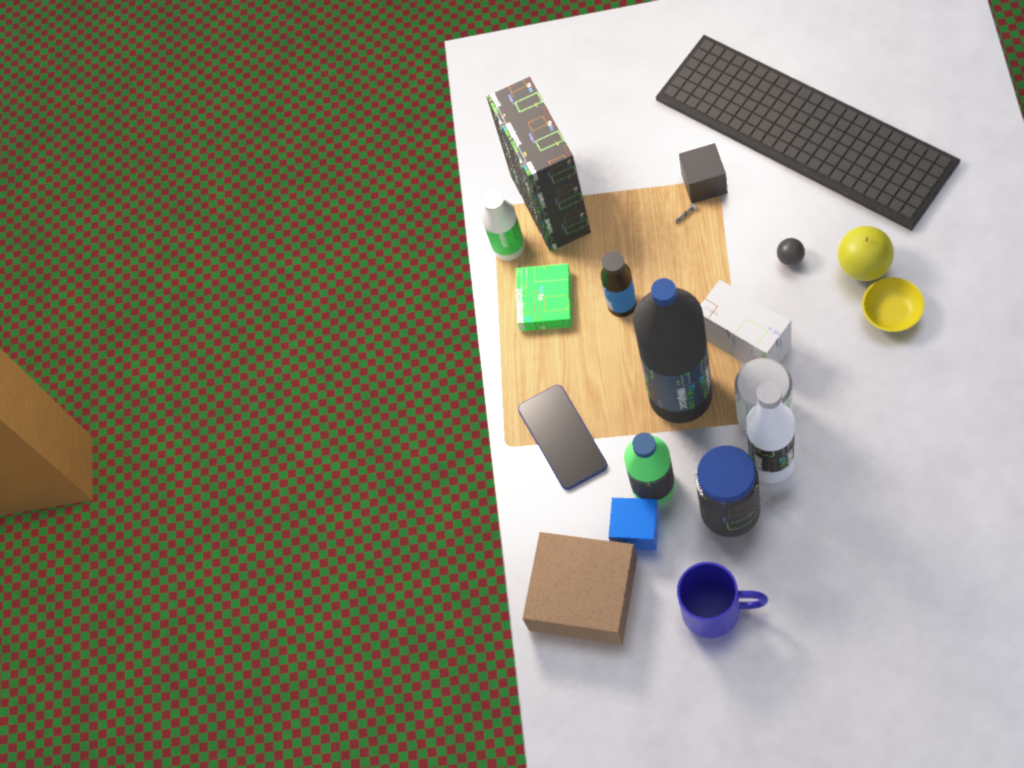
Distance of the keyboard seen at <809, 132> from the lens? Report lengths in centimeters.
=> 232 cm.
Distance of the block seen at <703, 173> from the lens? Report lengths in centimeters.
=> 228 cm.
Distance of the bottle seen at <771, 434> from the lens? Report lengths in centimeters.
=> 199 cm.
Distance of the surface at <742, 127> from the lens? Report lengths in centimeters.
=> 234 cm.
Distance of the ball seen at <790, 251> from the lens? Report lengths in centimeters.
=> 222 cm.
